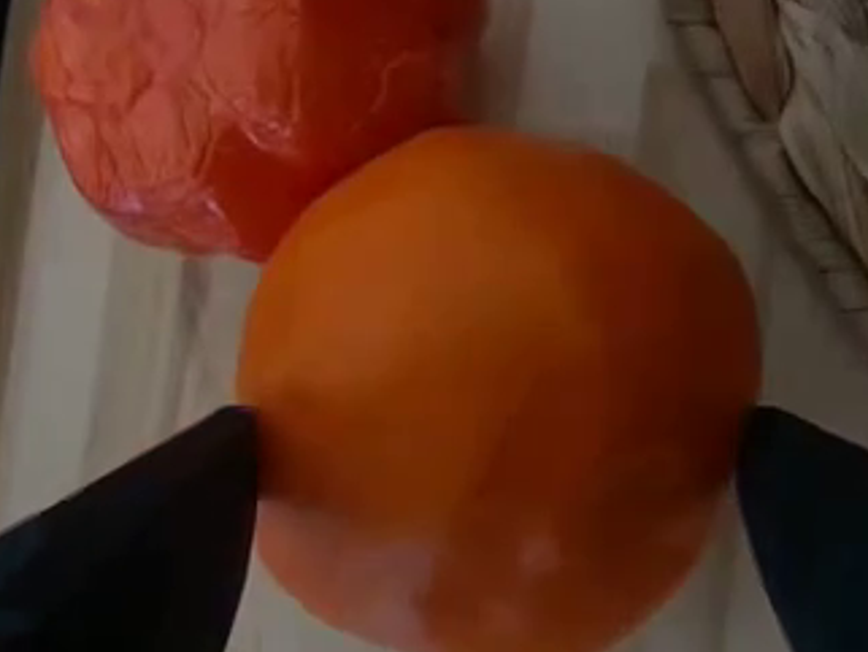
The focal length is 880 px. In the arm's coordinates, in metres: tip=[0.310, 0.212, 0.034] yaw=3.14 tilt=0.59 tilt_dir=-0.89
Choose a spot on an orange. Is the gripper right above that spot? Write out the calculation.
Orange: at (498, 353)
Where the gripper would land: (516, 455)
Error right in the image ≈ 0.004 m
Error up in the image ≈ 0.012 m
Image right, in the arm's axes = (cos(yaw), sin(yaw)) = (cos(3.14), sin(3.14)) = (-1.000, 0.002)
Image up, in the arm's axes = (-sin(yaw), cos(yaw)) = (-0.002, -1.000)
Move = error right * image right + error up * image up = 0.004 * (-1.000, 0.002) + 0.012 * (-0.002, -1.000) = (-0.004, -0.012) m
Target = tip + move = (0.310, 0.212) + (-0.004, -0.012) = (0.306, 0.200) m
Distance to move = sqrt((-0.004)^2 + (-0.012)^2) = 0.013 m
Lined up (within 0.02 m)? 0.013 < 0.02, so yes
